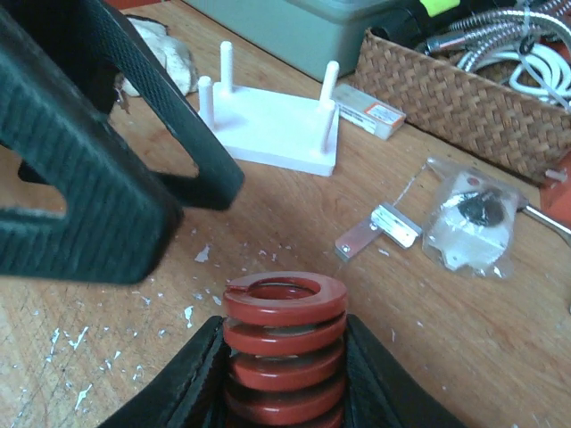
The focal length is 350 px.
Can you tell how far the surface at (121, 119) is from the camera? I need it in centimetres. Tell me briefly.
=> Estimated at 39.2 cm.
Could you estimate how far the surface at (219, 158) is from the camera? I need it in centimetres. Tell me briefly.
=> Estimated at 11.2 cm.
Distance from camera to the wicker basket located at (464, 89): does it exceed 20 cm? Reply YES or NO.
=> YES.
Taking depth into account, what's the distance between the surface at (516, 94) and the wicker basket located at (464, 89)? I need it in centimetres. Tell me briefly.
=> Estimated: 5.0 cm.
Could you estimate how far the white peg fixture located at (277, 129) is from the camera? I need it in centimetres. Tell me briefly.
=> Maybe 38.6 cm.
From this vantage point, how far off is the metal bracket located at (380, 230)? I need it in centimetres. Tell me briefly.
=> That's 31.9 cm.
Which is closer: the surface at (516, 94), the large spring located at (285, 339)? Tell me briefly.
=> The large spring located at (285, 339), it seems.
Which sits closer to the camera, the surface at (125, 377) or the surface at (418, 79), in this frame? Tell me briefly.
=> The surface at (125, 377) is nearer.
